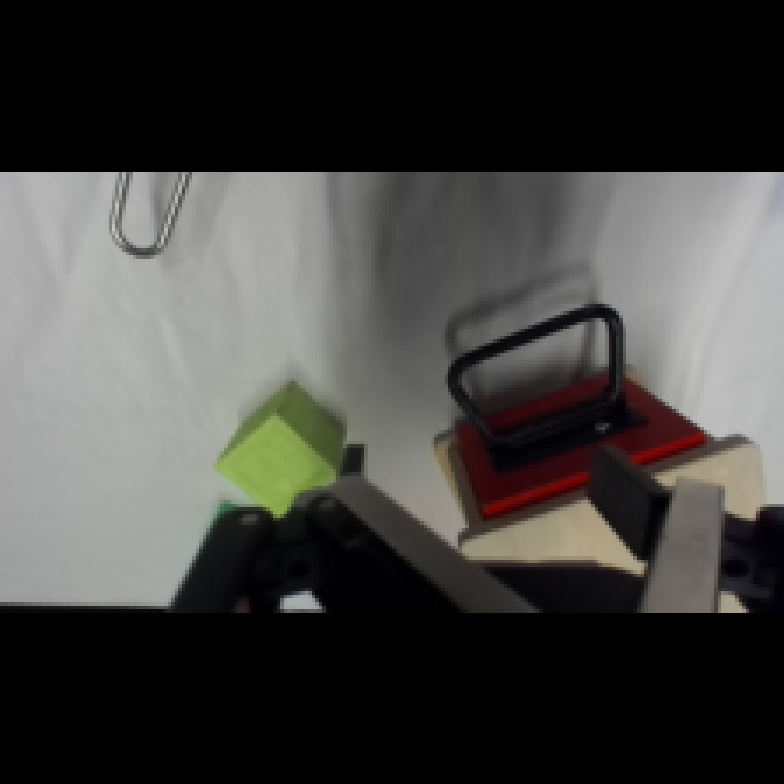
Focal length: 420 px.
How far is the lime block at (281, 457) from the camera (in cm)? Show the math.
True size: about 7.3 cm
Opposite edges: (249, 494), (323, 410)
Size in the image = sqrt((323 - 249)^2 + (494 - 410)^2) = 112 px
Distance = focal length * true size / size in the image = 420 * 7.3 / 112 = 27.4 cm
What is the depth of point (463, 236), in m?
0.26
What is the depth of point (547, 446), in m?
0.25
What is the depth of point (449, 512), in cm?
34.9
